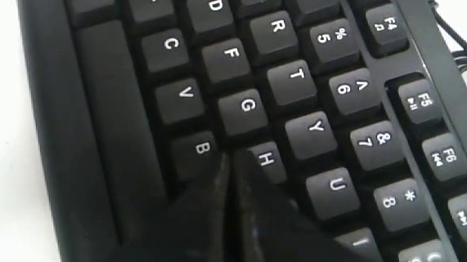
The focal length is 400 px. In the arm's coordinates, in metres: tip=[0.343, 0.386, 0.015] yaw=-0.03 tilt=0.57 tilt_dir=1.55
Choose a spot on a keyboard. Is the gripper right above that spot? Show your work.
Keyboard: at (192, 35)
Spot straight below the gripper: (230, 200)
Error right in the image ≈ -0.015 m
Error up in the image ≈ 0.056 m
Image right, in the arm's axes = (cos(yaw), sin(yaw)) = (cos(-0.03), sin(-0.03)) = (1.000, -0.030)
Image up, in the arm's axes = (-sin(yaw), cos(yaw)) = (0.030, 1.000)
Move = error right × image right + error up × image up = -0.015 × (1.000, -0.030) + 0.056 × (0.030, 1.000) = (-0.013, 0.056) m
New position = tip + move = (0.343, 0.386) + (-0.013, 0.056) = (0.330, 0.442) m
Length of the move = √((-0.013)² + 0.056²) = 0.057 m
Lined up (within 0.02 m)? 0.057 ≥ 0.02, so no
